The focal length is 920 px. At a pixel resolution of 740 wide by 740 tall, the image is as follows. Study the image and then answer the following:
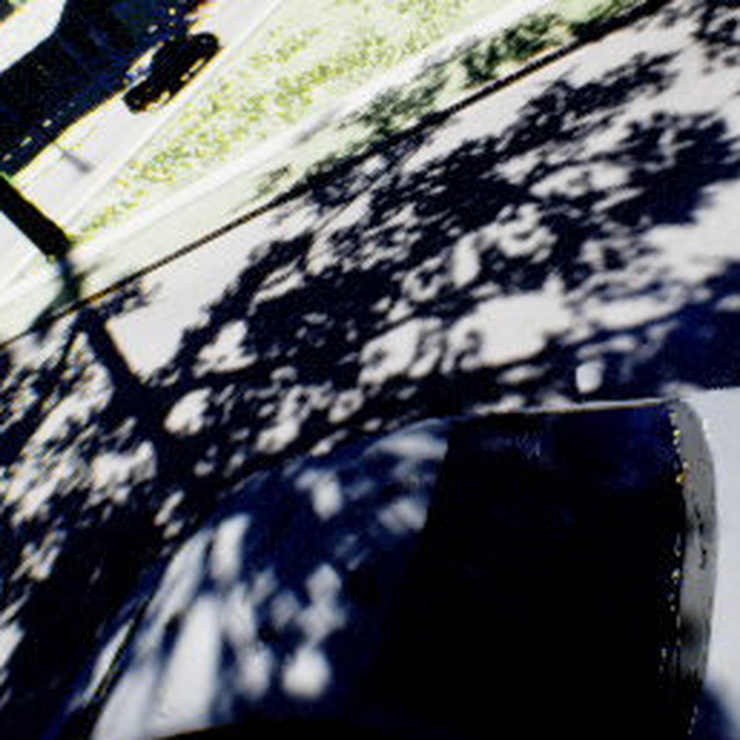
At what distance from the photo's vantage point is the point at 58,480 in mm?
11979

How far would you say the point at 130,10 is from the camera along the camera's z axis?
67.7 m

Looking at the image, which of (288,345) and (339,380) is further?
(288,345)

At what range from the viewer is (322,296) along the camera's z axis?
35.0 ft

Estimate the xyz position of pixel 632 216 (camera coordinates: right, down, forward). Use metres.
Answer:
(2.21, -1.29, 7.40)

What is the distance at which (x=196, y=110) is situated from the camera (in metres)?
28.0

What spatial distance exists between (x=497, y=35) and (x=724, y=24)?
512 cm

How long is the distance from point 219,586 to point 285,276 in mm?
7868

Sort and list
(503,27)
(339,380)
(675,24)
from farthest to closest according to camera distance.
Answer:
(503,27), (675,24), (339,380)

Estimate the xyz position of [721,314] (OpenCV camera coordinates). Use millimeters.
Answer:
(2334, -366, 5853)

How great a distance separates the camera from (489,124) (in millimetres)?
11166

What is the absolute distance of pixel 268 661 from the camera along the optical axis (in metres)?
3.86

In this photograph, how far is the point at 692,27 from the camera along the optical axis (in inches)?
363

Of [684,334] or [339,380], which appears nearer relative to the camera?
[684,334]

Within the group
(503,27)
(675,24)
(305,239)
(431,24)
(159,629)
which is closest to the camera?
(159,629)

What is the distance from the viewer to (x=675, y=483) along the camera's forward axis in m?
3.68

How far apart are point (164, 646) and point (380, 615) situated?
120 centimetres

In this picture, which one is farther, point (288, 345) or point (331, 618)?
point (288, 345)

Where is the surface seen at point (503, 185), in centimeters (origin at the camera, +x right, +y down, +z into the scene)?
(144, -199, 957)

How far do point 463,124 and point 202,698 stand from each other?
9.17 metres

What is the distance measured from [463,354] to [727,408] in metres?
4.02

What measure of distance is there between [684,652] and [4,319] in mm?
20215

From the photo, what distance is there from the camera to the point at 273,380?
32.5 feet
